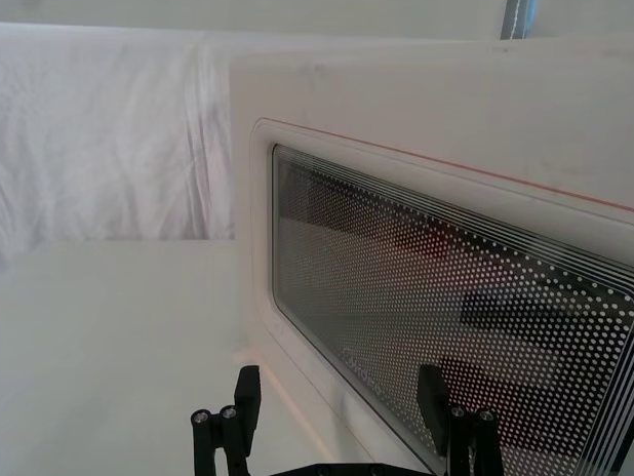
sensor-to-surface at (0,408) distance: 31 cm
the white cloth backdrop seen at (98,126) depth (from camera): 61 cm
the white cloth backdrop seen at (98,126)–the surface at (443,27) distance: 70 cm
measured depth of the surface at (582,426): 13 cm
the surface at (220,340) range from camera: 39 cm
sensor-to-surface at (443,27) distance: 85 cm
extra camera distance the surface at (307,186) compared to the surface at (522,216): 12 cm
